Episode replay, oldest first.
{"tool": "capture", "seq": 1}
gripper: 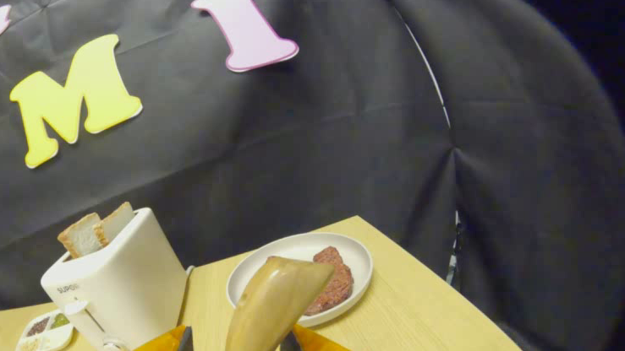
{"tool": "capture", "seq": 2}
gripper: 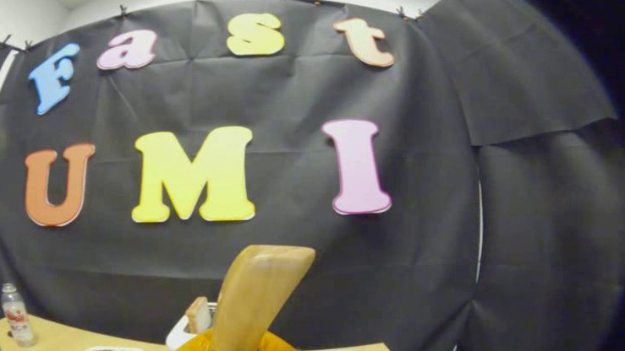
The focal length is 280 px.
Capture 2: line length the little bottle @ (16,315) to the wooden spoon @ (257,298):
689 millimetres
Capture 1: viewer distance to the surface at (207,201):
544 millimetres
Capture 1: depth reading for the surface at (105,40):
438 millimetres
